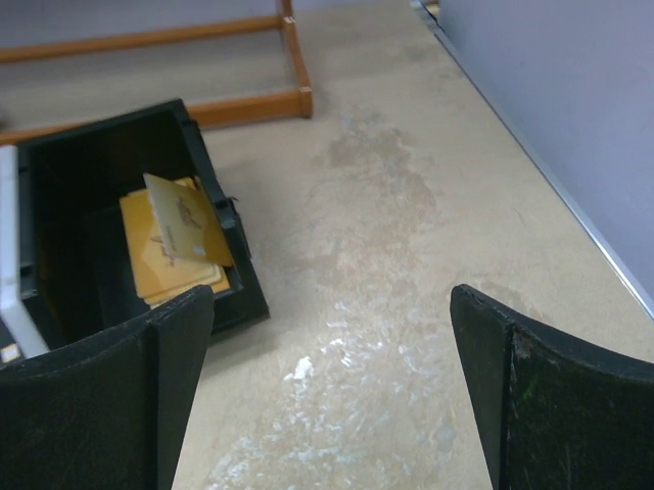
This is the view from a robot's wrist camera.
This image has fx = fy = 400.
Prompt: Is the point at x=159, y=444 more in the foreground than the point at x=595, y=198? (yes/no)
Response: yes

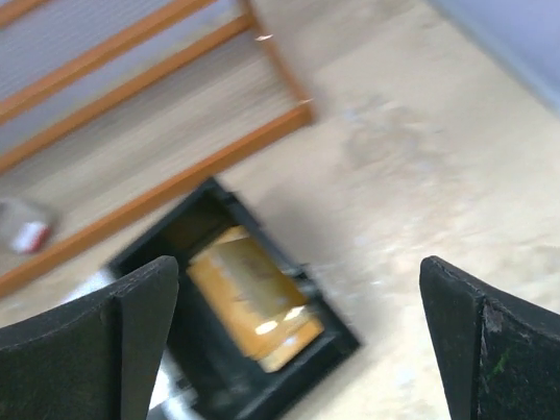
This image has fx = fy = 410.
Prompt: Is the point at x=550, y=395 more in the foreground than the point at x=220, y=302? (yes/no)
Response: yes

